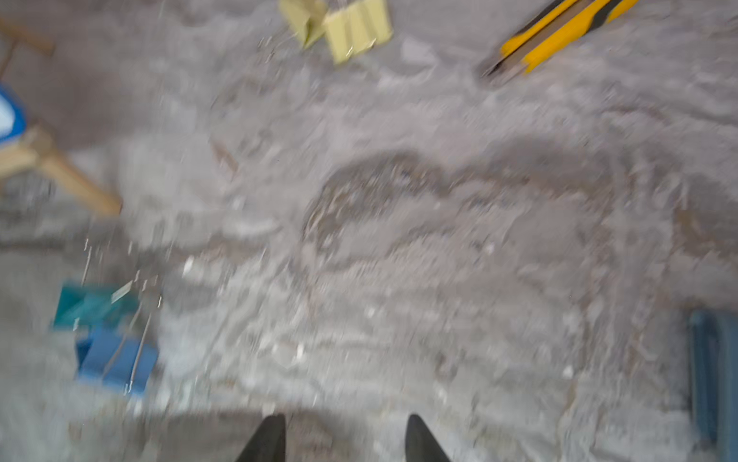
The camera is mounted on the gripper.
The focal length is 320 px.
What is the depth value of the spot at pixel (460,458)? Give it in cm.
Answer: 20.6 cm
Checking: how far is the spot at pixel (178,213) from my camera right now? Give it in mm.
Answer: 274 mm
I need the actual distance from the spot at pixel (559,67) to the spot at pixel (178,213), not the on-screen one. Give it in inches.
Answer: 13.0 in
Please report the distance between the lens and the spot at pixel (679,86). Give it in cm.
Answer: 24.8 cm
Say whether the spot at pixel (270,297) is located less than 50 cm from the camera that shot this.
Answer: yes
